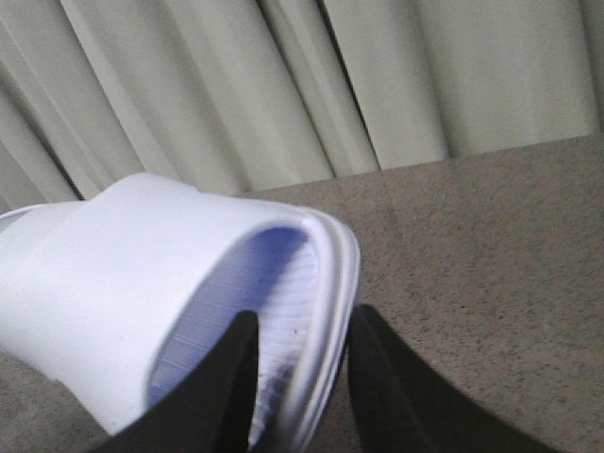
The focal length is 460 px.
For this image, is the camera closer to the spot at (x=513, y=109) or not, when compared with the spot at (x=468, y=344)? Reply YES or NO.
NO
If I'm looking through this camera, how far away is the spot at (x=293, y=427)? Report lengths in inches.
3.9
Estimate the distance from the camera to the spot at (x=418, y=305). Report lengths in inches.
15.8
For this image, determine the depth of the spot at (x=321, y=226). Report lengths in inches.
5.2
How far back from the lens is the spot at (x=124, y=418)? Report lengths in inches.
4.7
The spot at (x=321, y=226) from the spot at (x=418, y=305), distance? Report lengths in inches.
11.6
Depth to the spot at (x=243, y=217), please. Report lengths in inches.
5.4
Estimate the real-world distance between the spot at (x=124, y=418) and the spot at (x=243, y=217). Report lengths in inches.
2.4
